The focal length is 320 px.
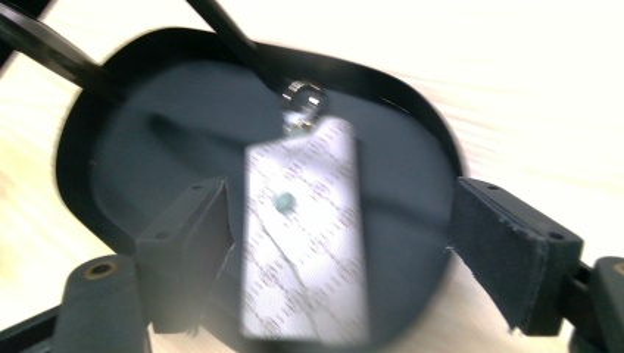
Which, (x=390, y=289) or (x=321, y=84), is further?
(x=321, y=84)

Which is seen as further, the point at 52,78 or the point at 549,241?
the point at 52,78

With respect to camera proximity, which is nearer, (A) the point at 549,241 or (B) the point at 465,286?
(A) the point at 549,241

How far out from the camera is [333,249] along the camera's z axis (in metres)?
0.145

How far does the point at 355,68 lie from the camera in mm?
169

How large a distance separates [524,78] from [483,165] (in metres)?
0.053

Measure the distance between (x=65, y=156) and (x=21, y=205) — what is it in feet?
0.292

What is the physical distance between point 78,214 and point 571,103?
0.297 metres

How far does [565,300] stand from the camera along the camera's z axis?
67 millimetres

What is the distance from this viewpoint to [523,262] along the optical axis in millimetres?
70

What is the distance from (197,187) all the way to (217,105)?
15.7 cm

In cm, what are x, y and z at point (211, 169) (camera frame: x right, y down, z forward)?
(-6.8, -0.4, 21.7)

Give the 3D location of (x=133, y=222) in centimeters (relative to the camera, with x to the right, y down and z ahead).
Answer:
(-12.7, 3.3, 22.8)

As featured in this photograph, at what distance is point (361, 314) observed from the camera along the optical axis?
5.56 inches

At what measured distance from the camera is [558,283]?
0.067 m

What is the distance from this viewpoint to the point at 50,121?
311mm

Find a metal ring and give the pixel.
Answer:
(302,100)

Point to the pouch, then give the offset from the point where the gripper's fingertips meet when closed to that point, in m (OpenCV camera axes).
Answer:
(306, 243), offset (-0.011, 0.024, 0.035)

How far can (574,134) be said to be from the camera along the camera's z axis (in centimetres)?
15.0
